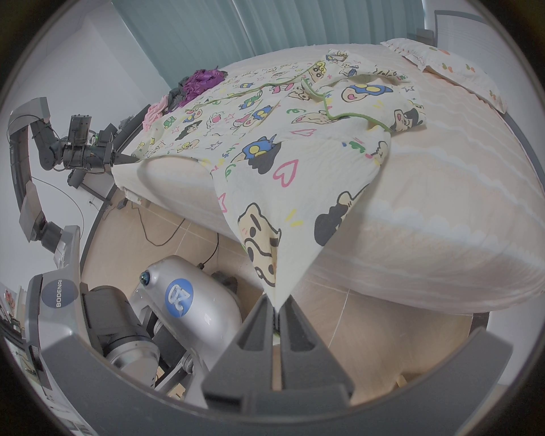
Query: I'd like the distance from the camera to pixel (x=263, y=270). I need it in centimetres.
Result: 7.9 centimetres.
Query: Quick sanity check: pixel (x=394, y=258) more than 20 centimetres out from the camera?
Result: No.
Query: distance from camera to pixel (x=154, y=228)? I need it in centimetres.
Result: 84.8 centimetres.
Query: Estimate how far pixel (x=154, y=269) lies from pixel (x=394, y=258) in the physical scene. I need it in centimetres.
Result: 53.2 centimetres.
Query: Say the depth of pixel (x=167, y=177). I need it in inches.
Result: 9.5 inches.
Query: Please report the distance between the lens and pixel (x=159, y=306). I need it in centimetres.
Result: 29.1 centimetres.
